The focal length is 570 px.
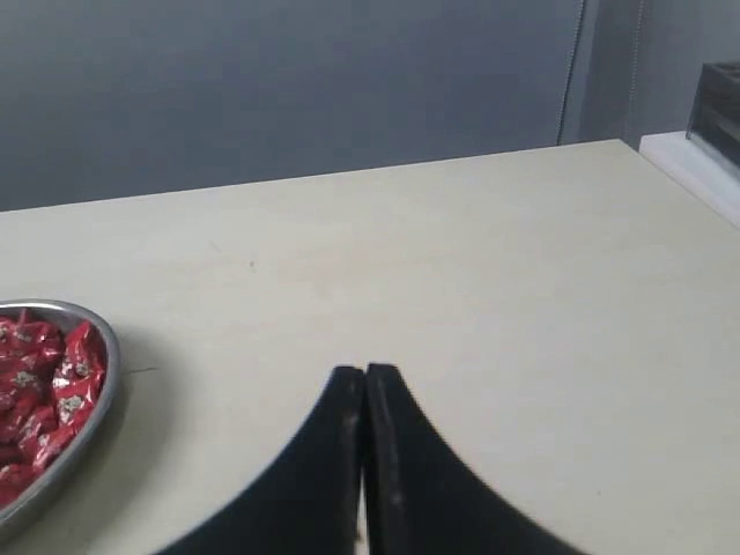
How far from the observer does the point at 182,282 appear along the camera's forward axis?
0.520 m

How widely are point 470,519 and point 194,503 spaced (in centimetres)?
31.6

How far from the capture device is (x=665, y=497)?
1.043 ft

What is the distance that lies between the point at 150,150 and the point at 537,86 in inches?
23.48

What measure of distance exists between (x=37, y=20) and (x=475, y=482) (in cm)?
88.8

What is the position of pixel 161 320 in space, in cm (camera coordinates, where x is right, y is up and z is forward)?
(-17.2, -5.6, 47.7)

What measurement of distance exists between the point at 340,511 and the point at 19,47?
904 mm

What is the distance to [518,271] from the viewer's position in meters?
0.494

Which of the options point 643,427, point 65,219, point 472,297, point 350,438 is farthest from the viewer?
point 65,219

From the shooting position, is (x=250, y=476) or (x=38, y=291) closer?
(x=250, y=476)

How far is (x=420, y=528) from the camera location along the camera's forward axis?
0.063m

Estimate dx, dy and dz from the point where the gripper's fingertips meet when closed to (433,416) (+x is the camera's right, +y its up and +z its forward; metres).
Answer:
(0.043, -0.075, 0.254)

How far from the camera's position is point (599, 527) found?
1.008 feet

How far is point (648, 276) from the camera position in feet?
1.554

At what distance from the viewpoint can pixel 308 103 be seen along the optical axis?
0.847 metres

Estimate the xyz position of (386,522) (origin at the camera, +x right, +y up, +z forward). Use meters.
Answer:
(0.002, -0.031, 0.067)

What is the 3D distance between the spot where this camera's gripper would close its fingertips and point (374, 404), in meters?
0.024

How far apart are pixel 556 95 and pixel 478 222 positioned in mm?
432

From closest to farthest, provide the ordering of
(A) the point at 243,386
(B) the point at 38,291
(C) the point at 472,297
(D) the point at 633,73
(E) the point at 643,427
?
(E) the point at 643,427
(A) the point at 243,386
(C) the point at 472,297
(B) the point at 38,291
(D) the point at 633,73

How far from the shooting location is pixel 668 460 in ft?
1.102

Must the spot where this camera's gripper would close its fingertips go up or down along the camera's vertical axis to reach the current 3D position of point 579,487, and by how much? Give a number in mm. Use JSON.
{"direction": "down", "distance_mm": 101}

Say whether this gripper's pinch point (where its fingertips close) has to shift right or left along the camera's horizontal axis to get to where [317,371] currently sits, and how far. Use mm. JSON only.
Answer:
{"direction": "left", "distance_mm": 36}

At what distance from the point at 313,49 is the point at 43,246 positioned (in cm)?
43.7

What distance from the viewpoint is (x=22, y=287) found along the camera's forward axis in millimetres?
535

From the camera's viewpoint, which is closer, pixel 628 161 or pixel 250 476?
pixel 250 476

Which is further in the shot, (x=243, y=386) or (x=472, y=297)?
(x=472, y=297)

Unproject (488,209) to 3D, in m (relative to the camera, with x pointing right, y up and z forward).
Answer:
(0.123, 0.045, 0.581)
